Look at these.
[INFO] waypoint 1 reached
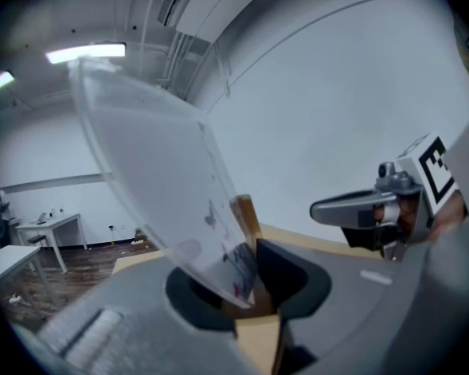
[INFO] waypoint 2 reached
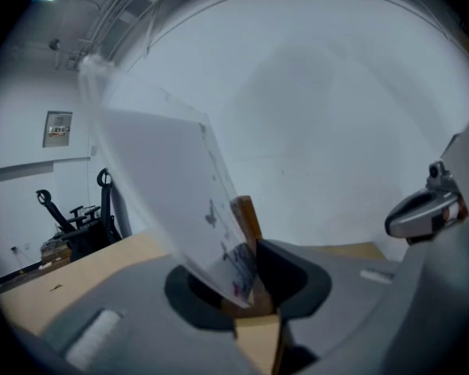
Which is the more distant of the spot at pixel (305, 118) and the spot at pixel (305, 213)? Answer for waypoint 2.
The spot at pixel (305, 213).
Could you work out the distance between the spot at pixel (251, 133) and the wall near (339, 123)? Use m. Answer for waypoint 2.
Approximately 0.273 m.
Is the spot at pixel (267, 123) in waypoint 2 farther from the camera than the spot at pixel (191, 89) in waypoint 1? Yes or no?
No.
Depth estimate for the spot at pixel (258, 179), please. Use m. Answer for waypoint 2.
Approximately 0.378 m.
